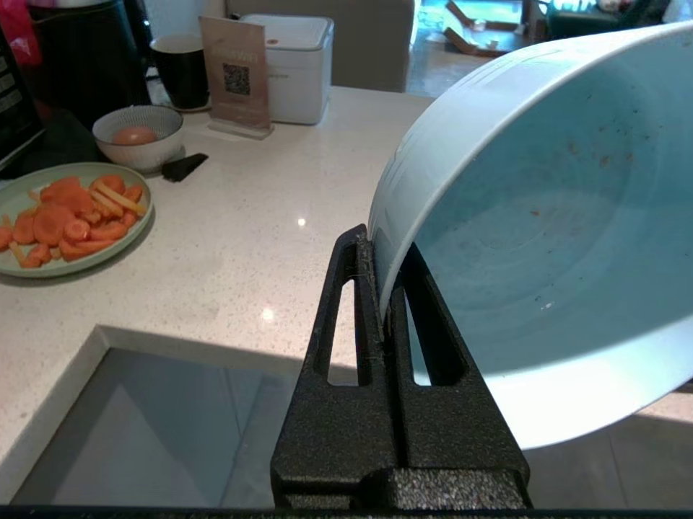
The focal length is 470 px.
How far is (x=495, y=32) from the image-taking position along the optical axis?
3.350 meters

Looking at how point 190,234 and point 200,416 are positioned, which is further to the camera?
point 200,416

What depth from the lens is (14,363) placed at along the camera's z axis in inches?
15.31

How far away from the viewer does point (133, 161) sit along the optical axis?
569mm

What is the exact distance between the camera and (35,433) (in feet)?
1.183

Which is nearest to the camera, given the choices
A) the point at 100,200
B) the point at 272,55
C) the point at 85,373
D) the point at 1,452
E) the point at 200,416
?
the point at 1,452

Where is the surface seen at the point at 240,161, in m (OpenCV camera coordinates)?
(-0.147, -0.135, 0.644)

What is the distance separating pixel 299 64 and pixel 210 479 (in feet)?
2.488

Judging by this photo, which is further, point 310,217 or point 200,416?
point 200,416

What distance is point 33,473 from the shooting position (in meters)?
0.391

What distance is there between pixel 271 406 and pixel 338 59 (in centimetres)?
156.9

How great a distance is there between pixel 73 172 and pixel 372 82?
1.815 metres

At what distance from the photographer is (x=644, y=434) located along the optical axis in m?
0.407

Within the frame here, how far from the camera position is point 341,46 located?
6.841 feet

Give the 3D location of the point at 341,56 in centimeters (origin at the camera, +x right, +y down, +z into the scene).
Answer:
(-3.0, -90.9, 211.5)

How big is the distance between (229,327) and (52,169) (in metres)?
0.323

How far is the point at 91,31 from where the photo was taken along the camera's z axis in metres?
0.571

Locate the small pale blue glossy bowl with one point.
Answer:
[585, 231]
